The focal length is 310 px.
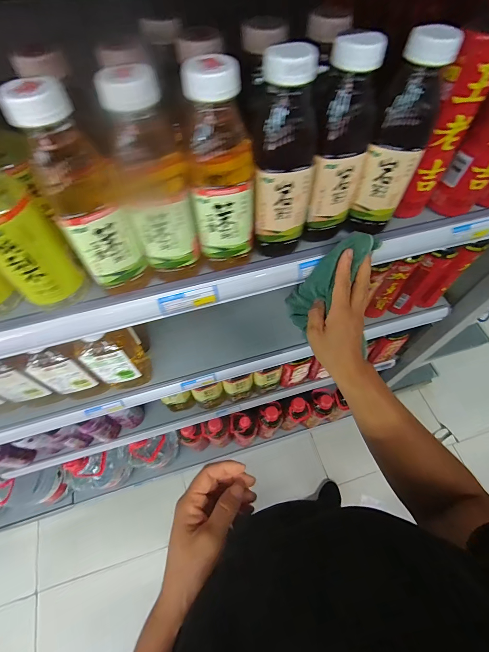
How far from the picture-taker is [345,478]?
1.264 meters

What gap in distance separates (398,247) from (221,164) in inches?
14.41

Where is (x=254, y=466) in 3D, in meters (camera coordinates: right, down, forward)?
(0.043, 0.590, 1.288)

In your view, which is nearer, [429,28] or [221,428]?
[429,28]

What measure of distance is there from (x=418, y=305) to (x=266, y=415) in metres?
0.553

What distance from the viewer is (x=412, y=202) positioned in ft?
1.344

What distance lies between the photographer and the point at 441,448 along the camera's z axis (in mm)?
377

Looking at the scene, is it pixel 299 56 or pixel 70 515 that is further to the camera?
pixel 70 515

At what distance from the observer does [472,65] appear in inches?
11.29

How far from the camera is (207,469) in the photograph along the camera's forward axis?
1.083ft

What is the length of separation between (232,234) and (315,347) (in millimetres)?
179

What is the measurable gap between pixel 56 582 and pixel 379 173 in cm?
168.9

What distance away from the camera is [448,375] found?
1.630 m

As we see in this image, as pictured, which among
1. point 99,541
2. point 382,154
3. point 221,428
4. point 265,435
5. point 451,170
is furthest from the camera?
point 99,541

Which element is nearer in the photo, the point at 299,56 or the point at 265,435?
the point at 299,56

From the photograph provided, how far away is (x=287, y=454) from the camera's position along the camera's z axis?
1.324 m

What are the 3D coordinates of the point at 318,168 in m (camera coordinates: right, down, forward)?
(0.077, -0.163, 0.317)

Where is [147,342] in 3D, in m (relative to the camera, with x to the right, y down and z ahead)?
(-0.211, 0.035, 0.663)

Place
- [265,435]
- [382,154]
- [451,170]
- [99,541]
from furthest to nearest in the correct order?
[99,541] > [265,435] > [451,170] > [382,154]

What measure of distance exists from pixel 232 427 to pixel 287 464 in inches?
18.43

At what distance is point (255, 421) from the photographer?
3.325 feet

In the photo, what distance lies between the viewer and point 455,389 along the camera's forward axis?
63.98 inches

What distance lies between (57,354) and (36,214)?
0.260 meters
